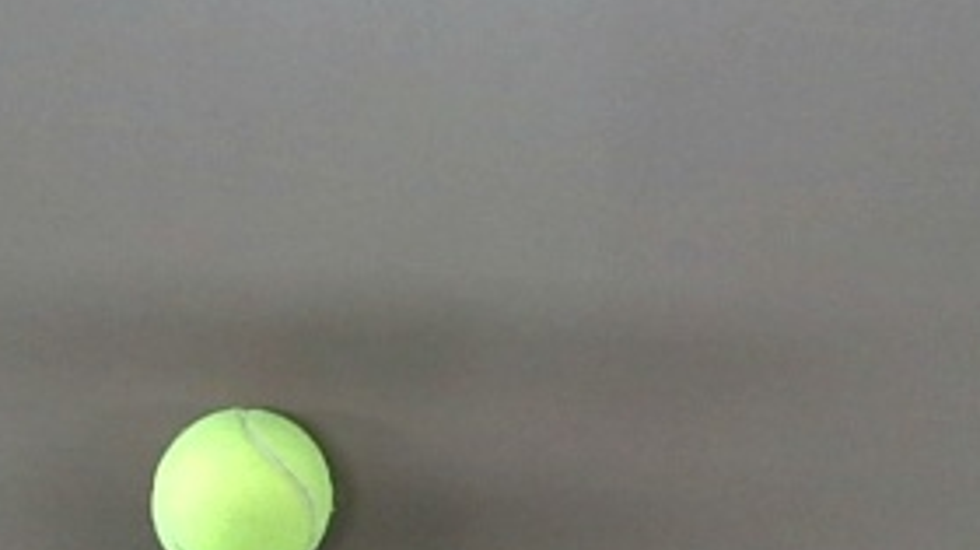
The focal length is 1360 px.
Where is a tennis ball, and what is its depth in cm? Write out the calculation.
Pixel: (243, 485)
Edges: (152, 500), (330, 500)
Apparent size = 330 - 152 = 178 px
Actual size ~ 6.7 cm
Distance from the camera = focal length * actual size / apparent size = 1360 * 6.7 / 178 = 51.2 cm
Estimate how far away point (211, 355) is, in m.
0.527
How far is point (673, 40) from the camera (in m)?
0.512
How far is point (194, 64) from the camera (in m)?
0.514
